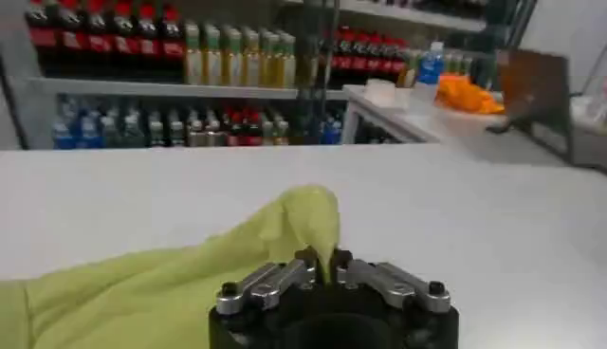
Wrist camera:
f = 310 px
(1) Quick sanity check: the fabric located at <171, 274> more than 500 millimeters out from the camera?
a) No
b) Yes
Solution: a
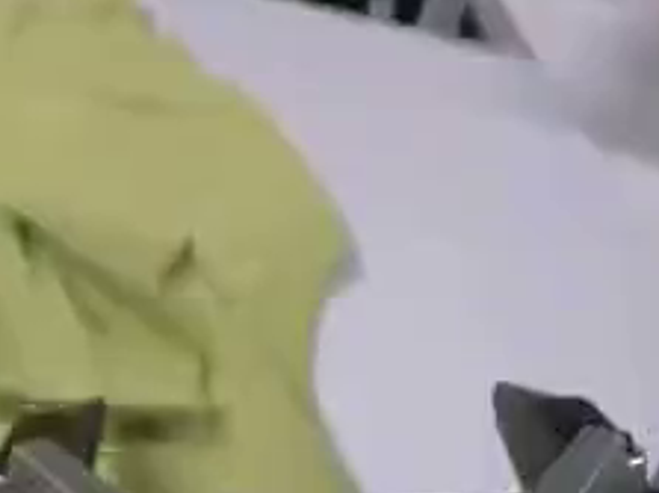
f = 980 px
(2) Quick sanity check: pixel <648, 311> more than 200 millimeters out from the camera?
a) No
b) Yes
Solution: b
